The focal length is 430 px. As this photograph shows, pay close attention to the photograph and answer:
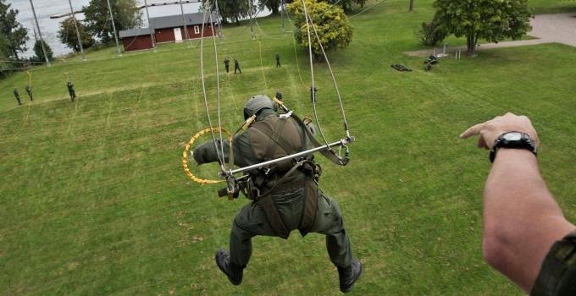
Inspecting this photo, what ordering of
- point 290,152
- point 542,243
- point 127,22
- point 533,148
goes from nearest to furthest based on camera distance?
1. point 542,243
2. point 533,148
3. point 290,152
4. point 127,22

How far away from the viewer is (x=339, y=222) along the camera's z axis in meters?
6.32

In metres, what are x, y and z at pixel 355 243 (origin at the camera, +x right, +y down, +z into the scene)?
(1.93, 2.75, 12.35)

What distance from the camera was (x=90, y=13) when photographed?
62844 millimetres

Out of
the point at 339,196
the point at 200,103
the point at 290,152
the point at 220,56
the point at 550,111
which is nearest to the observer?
the point at 290,152

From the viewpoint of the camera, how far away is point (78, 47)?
62.1m

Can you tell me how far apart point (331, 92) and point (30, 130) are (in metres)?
17.3

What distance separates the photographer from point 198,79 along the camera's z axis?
100 ft

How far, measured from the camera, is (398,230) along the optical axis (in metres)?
12.7

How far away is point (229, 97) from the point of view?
26.5 meters

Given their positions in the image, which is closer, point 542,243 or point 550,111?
point 542,243

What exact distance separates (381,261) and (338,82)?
17.3 metres

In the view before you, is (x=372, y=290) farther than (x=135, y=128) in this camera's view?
No

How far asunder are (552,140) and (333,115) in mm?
10027

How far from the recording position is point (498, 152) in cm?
203

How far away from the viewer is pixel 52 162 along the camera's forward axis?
20.0 m

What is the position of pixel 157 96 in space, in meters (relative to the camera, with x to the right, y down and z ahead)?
(-8.36, -3.27, 27.58)

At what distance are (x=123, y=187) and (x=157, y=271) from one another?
246 inches

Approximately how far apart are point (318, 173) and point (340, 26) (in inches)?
1048

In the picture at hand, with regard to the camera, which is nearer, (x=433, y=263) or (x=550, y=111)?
(x=433, y=263)

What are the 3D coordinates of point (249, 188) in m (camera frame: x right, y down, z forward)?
(-0.50, 0.53, 5.64)

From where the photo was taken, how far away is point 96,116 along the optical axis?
25.3 meters

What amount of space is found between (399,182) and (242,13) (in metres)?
51.1
